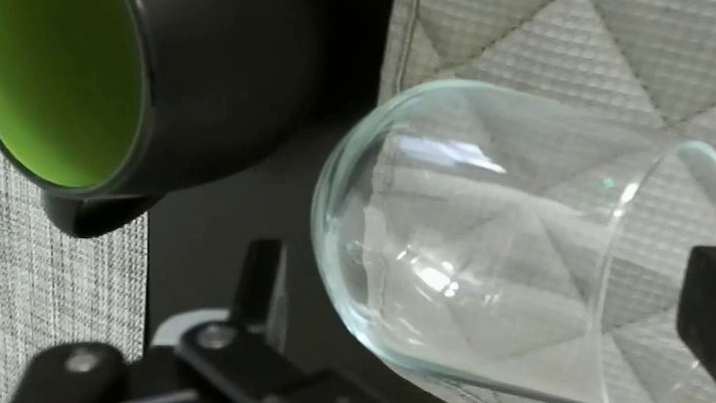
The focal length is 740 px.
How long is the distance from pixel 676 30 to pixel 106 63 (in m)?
0.189

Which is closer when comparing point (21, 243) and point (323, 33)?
point (323, 33)

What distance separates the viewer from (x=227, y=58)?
0.220 m

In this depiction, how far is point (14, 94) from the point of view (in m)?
0.244

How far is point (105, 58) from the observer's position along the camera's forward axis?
0.857ft

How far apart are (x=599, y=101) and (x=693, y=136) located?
30 mm

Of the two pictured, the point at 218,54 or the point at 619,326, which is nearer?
the point at 218,54

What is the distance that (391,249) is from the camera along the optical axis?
21.5cm

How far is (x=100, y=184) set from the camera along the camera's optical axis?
0.220m

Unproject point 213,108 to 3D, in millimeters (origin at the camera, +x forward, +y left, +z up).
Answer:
(221, 44, 28)

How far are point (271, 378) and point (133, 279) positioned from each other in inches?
12.07

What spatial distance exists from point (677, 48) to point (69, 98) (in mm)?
199

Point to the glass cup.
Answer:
(475, 252)

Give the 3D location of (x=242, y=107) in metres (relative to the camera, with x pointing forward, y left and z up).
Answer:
(0.231, 0.037, 0.030)

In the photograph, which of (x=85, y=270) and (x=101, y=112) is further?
(x=85, y=270)

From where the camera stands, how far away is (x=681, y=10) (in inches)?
8.66

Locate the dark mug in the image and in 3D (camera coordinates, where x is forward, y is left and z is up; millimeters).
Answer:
(234, 32), at (222, 38, 51)

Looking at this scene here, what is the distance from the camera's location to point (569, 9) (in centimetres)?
23.7

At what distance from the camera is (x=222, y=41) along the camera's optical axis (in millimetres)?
218
